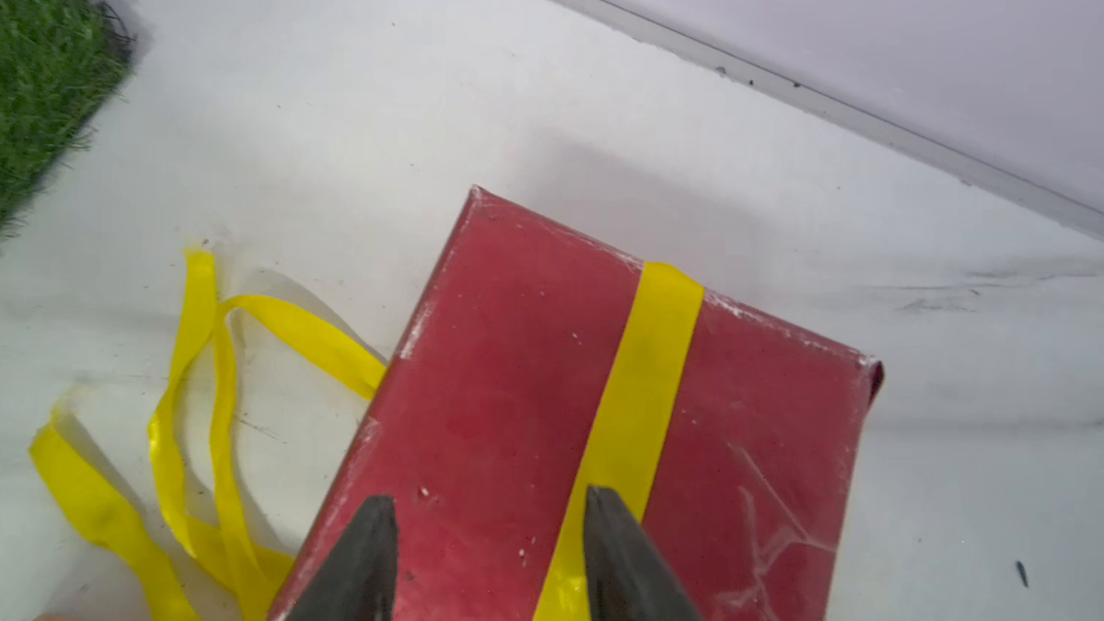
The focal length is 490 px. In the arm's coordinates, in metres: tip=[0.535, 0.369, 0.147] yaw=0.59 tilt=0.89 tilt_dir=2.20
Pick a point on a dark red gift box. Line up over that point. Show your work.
Dark red gift box: at (496, 418)
Spot straight below the gripper: (494, 506)
Offset right in the image ~ 0.000 m
Offset up in the image ~ 0.022 m
Image right, in the arm's axes = (cos(yaw), sin(yaw)) = (cos(0.59), sin(0.59)) = (0.831, 0.556)
Image up, in the arm's axes = (-sin(yaw), cos(yaw)) = (-0.556, 0.831)
Move = offset right * image right + offset up * image up = 0.000 * (0.831, 0.556) + 0.022 * (-0.556, 0.831) = (-0.012, 0.018) m
Target = tip + move = (0.535, 0.369) + (-0.012, 0.018) = (0.523, 0.387) m
Length of the move = sqrt((-0.012)**2 + 0.018**2) = 0.022 m
Lined up before the move (within 0.02 m)? 0.022 >= 0.02, so no
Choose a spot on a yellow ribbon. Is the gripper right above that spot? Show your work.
Yellow ribbon: at (651, 372)
Spot straight below the gripper: (494, 506)
Offset right in the image ~ 0.045 m
Offset up in the image ~ 0.033 m
Image right, in the arm's axes = (cos(yaw), sin(yaw)) = (cos(0.59), sin(0.59)) = (0.831, 0.556)
Image up, in the arm's axes = (-sin(yaw), cos(yaw)) = (-0.556, 0.831)
Move = offset right * image right + offset up * image up = 0.045 * (0.831, 0.556) + 0.033 * (-0.556, 0.831) = (0.019, 0.052) m
Target = tip + move = (0.535, 0.369) + (0.019, 0.052) = (0.554, 0.421) m
Length of the move = sqrt(0.019**2 + 0.052**2) = 0.055 m
Lined up (within 0.02 m)? 0.055 >= 0.02, so no
